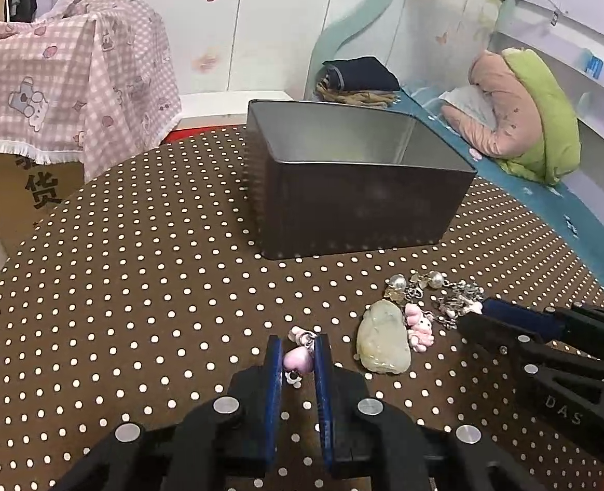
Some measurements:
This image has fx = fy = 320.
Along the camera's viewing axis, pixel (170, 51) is 110.9 cm out.
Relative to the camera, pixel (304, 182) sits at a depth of 16.5 cm.
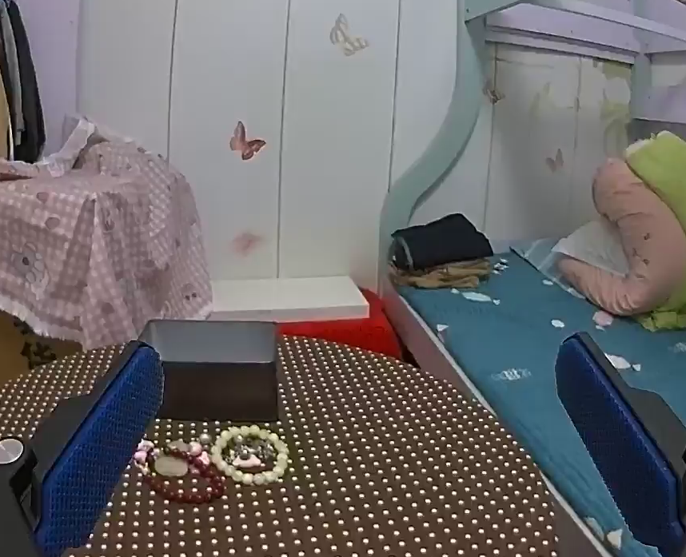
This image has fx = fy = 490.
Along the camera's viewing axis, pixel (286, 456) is 41.8 cm out.
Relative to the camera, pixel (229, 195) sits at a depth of 172.4 cm.
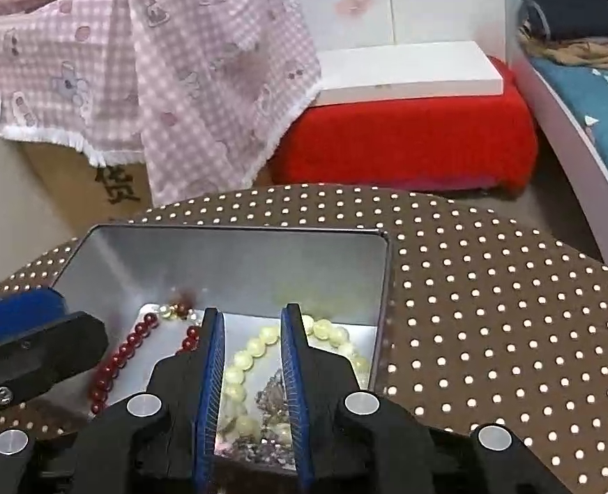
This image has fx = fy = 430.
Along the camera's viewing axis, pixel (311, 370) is 9.3 cm out.
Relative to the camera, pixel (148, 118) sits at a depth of 63.8 cm.
